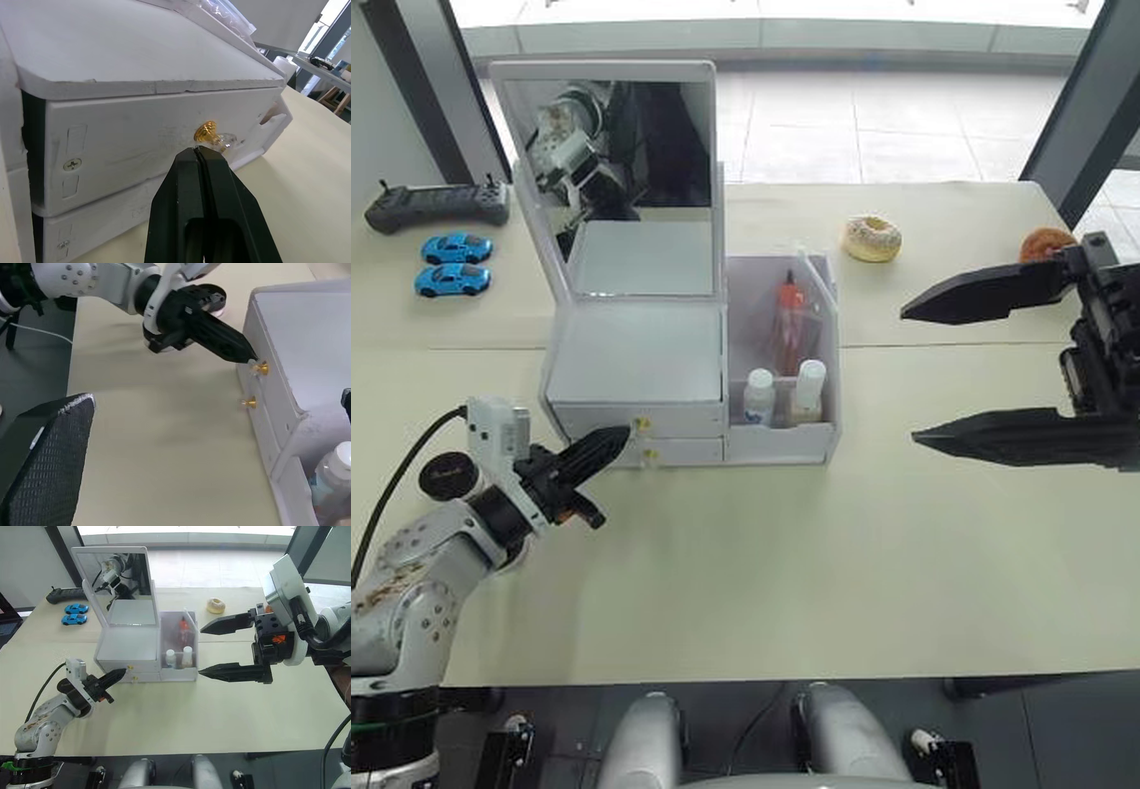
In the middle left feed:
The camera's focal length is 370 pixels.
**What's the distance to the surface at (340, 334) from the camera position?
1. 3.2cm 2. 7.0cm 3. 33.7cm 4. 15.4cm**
3

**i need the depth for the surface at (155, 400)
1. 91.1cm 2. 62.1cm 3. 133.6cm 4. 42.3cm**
4

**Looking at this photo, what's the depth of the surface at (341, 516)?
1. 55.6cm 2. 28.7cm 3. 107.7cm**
2

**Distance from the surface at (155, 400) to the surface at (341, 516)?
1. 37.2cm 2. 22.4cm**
2

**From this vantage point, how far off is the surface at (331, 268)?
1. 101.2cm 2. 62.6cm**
2

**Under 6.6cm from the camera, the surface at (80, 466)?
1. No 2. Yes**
1

